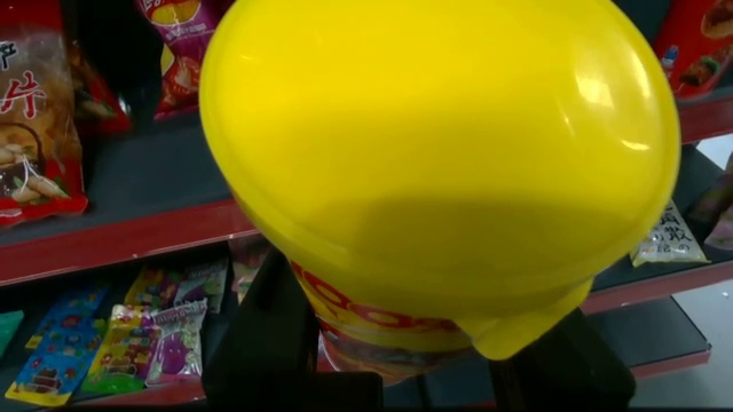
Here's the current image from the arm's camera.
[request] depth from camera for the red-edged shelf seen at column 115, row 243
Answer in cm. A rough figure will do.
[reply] 35 cm
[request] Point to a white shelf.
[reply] The camera can't see the white shelf from here.
